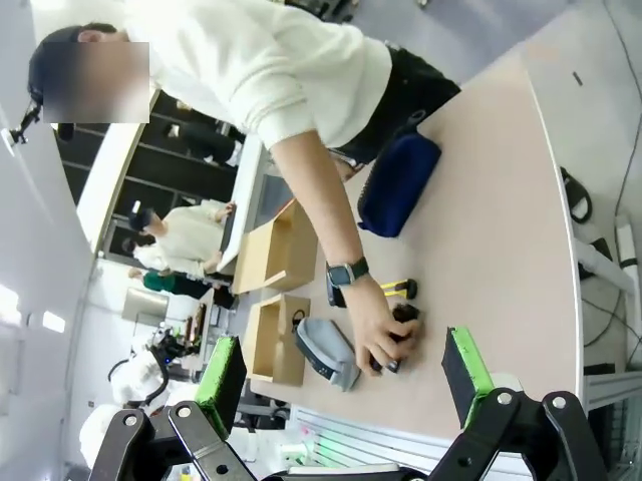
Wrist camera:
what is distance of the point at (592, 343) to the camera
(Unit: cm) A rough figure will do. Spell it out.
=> ninety-four centimetres
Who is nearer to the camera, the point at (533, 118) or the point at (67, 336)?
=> the point at (533, 118)
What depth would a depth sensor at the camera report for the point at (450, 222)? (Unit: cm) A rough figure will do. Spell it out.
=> fifty-nine centimetres
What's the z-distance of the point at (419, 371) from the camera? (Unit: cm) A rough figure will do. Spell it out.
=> fifty-seven centimetres
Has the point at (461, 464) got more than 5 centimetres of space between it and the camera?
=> yes
